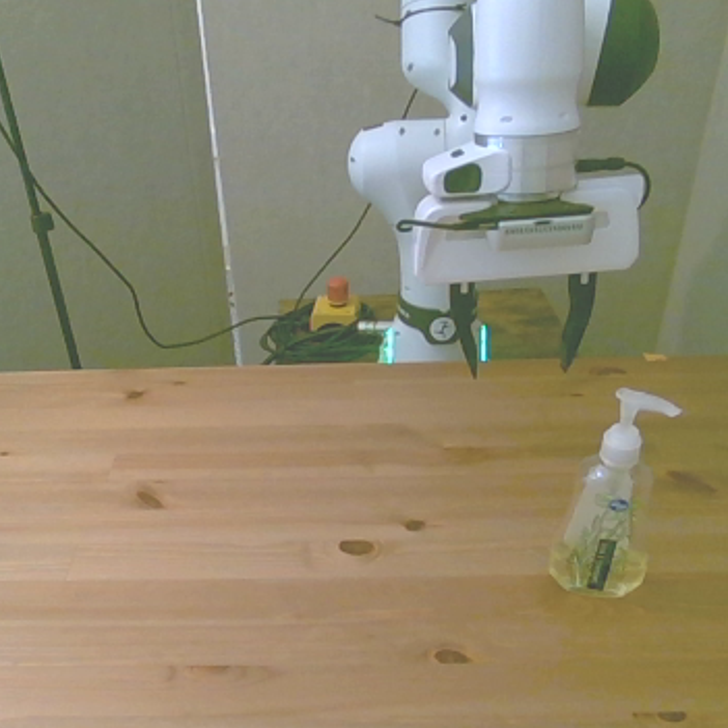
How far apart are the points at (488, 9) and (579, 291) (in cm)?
25.0
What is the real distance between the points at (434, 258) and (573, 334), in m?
0.153
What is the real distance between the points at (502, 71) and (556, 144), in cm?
7.1
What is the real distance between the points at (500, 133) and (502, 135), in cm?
0.3
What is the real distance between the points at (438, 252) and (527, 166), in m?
0.102
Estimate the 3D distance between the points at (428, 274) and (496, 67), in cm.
17.4
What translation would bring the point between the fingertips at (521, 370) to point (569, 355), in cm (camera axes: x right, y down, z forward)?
4.0, -1.2, -1.9
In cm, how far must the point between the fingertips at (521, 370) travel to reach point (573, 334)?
5.8
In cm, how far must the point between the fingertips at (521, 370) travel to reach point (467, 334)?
7.0
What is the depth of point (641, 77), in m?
0.711
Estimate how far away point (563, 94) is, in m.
0.638
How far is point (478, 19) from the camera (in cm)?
64.0
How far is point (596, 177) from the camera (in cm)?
69.8
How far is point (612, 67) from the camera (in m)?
0.697
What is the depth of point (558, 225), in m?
0.705
